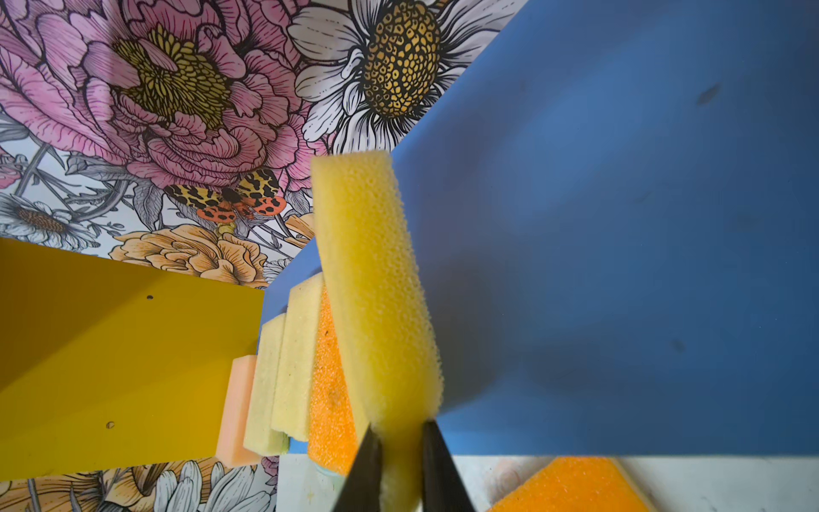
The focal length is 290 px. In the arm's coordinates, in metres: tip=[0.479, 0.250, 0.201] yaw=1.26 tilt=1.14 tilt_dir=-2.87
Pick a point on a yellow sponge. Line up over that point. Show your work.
Yellow sponge: at (390, 363)
Going straight down, the gripper lands at: (481, 426)
Gap right in the picture ≈ 0.013 m, ignoring height (the point only appears left of the landing spot because of the viewpoint)
Gap up in the picture ≈ 0.020 m
Picture right, in the arm's axes = (cos(yaw), sin(yaw)) = (cos(1.26), sin(1.26)) = (0.306, 0.952)
Picture up, in the arm's axes = (-sin(yaw), cos(yaw)) = (-0.952, 0.306)
Move = gap right × picture right + gap up × picture up = 0.013 × (0.306, 0.952) + 0.020 × (-0.952, 0.306) = (-0.015, 0.018) m
Goal = tip + move = (0.479, 0.250) + (-0.015, 0.018) = (0.464, 0.268) m
Distance to move = √((-0.015)² + 0.018²) = 0.023 m
Lined up before the move (within 0.02 m)? 0.023 ≥ 0.02, so no
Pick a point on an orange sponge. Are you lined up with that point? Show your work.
Orange sponge: at (334, 441)
Going straight down, the gripper lands at: (481, 426)
Gap right in the picture ≈ -0.090 m
Gap up in the picture ≈ -0.011 m
Picture right, in the arm's axes = (cos(yaw), sin(yaw)) = (cos(1.26), sin(1.26)) = (0.306, 0.952)
Picture up, in the arm's axes = (-sin(yaw), cos(yaw)) = (-0.952, 0.306)
Move = gap right × picture right + gap up × picture up = -0.090 × (0.306, 0.952) + (-0.011) × (-0.952, 0.306) = (-0.017, -0.089) m
Goal = tip + move = (0.479, 0.250) + (-0.017, -0.089) = (0.462, 0.161) m
Distance to move = √((-0.017)² + (-0.089)²) = 0.091 m
Lined up (within 0.02 m)? 0.091 ≥ 0.02, so no
